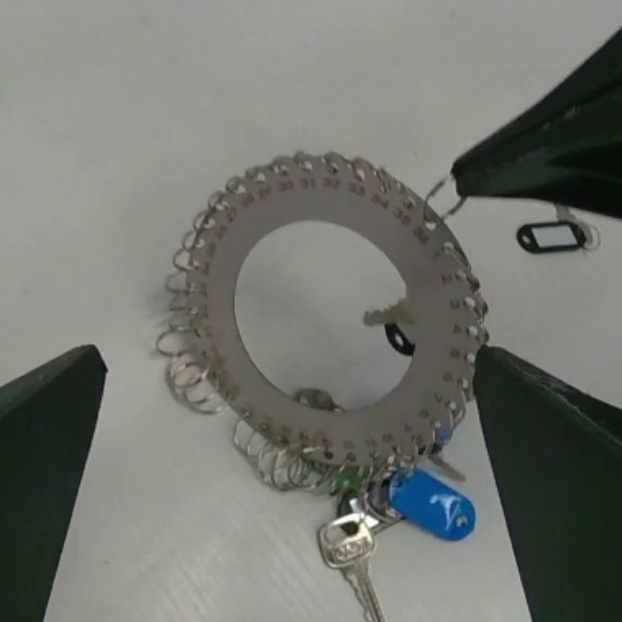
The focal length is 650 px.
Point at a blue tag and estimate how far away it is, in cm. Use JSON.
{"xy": [422, 498], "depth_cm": 29.5}
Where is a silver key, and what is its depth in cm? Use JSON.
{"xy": [345, 539], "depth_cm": 28.8}
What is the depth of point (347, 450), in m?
0.28
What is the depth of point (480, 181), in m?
0.23
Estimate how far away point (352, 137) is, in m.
0.42
